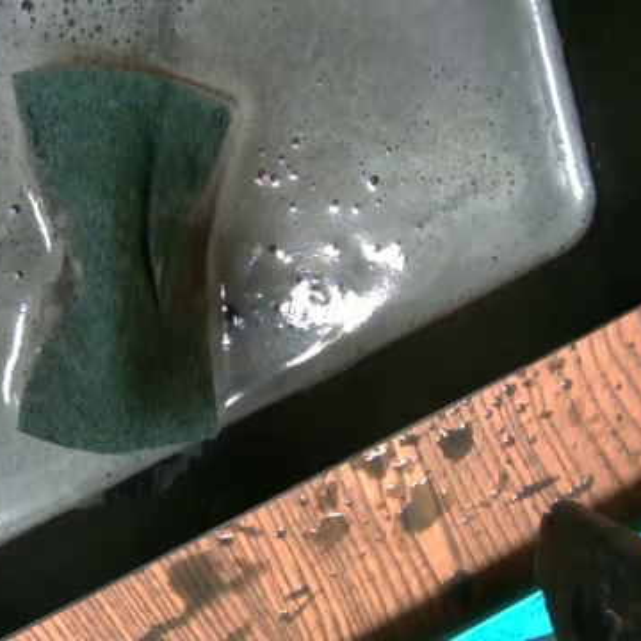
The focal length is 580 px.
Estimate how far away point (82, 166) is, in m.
0.126
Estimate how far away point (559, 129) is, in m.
0.173
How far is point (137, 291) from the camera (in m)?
0.136
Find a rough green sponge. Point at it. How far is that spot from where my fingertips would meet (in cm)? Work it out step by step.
Where the fingertips would meet: pixel (254, 526), depth: about 9.5 cm
Rough green sponge: pixel (125, 130), depth: about 12.5 cm
Forward = object depth - fingertip depth = 12.5 - 9.5 = 3.0 cm
Right of the fingertips: about -2.8 cm
Down from the fingertips: about -7.5 cm
Total distance = sqrt(forward^2 + right^2 + down^2) = sqrt(3.0^2 + (-2.8)^2 + (-7.5)^2) = 8.5 cm
